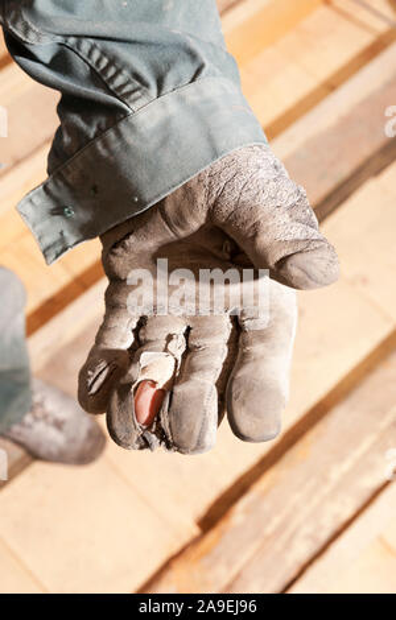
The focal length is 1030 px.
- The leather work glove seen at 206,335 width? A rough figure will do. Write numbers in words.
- Twelve centimetres.
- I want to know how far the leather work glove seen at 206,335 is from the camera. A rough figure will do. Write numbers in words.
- Sixty-one centimetres.
